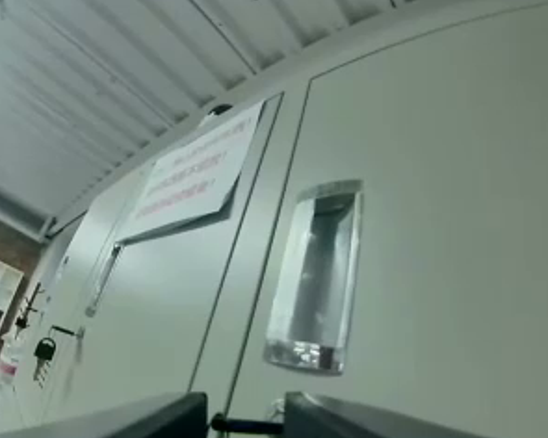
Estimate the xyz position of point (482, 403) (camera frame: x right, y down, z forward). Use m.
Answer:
(0.070, 0.057, 0.070)

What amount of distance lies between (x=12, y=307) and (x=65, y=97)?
3.757m

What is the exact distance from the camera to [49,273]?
318.7cm

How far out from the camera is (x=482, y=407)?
0.226ft

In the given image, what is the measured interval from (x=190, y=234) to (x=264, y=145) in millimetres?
100

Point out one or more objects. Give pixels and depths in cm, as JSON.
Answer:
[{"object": "dark key", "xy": [231, 427], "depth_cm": 9.8}, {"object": "recessed handle", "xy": [311, 275], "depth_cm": 13.9}]

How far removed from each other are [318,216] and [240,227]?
0.204 ft

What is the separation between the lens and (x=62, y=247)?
11.253ft

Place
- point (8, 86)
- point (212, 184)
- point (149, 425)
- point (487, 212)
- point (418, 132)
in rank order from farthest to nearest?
point (8, 86) → point (212, 184) → point (418, 132) → point (487, 212) → point (149, 425)

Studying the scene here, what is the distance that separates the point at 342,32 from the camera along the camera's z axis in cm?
113.0

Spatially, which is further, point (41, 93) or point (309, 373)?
point (41, 93)

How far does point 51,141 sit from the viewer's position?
7.029 feet

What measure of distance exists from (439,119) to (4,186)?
505.7cm

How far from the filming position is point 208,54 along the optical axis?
135.5 centimetres

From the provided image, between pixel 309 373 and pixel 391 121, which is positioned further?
pixel 391 121

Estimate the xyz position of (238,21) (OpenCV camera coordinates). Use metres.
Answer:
(-0.145, -0.929, 1.190)

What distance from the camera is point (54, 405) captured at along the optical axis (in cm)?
22.0

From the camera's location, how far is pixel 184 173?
31.9 centimetres
